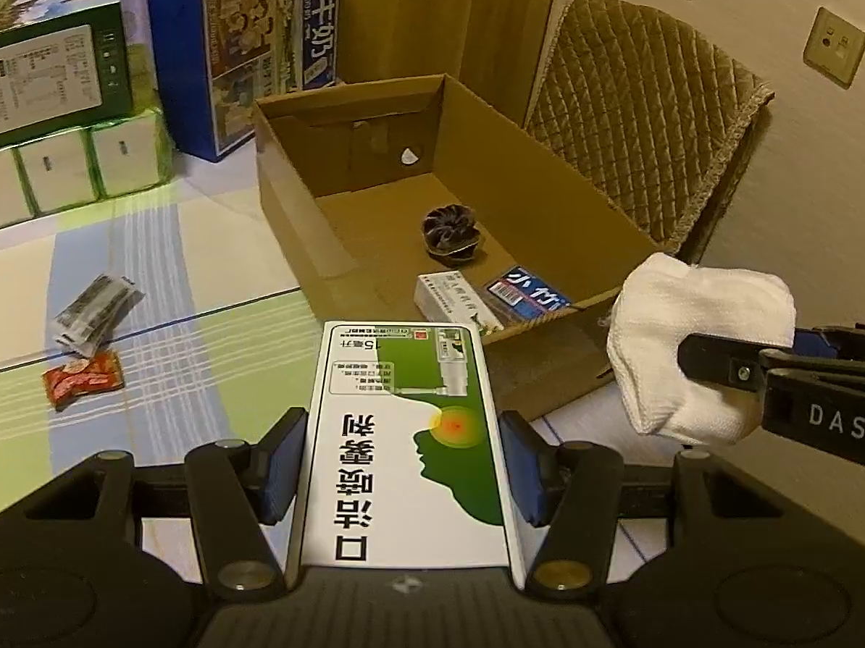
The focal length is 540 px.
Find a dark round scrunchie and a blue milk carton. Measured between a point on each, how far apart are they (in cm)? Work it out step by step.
Dark round scrunchie: at (453, 235), depth ~ 50.3 cm
Blue milk carton: at (254, 47), depth ~ 59.1 cm
Difference in the image plane ~ 33.3 cm
Depth difference = 59.1 - 50.3 = 8.8 cm
Total distance = sqrt(difference in the image plane**2 + depth difference**2) = sqrt(33.3**2 + 8.8**2) = 34.4 cm
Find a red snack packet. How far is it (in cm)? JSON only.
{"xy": [84, 381], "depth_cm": 36.8}
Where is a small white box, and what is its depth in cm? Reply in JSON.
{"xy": [453, 300], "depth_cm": 44.4}
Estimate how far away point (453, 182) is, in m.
0.605
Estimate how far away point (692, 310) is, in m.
0.204
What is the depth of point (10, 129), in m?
0.439
